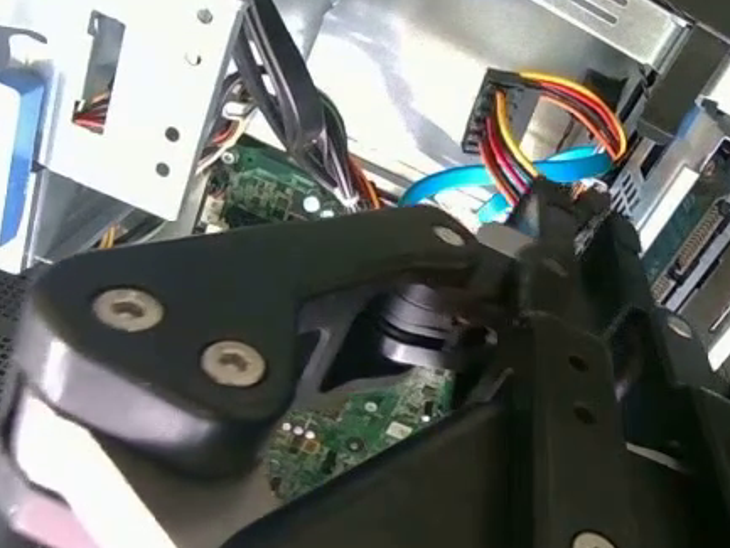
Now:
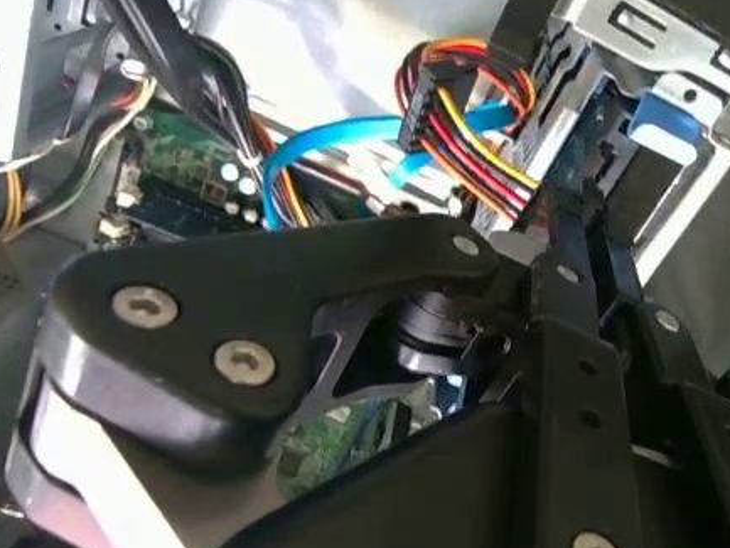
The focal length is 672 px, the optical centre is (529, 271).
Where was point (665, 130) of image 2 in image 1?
out of view
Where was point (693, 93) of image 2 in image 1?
out of view
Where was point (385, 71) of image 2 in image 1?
[461, 107]
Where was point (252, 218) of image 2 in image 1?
hidden
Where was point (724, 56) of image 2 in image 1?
out of view
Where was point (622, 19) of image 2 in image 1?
out of view
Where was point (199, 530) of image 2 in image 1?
on the gripper
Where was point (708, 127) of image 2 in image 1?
out of view
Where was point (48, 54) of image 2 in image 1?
hidden
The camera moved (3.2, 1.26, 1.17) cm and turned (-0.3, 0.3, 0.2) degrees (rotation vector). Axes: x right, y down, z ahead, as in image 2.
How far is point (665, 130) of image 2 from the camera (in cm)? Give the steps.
In image 1: out of view, so can't triangulate
Estimated depth ≈ 15.5 cm
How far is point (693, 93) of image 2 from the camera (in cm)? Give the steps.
In image 1: out of view, so can't triangulate
Estimated depth ≈ 15.4 cm
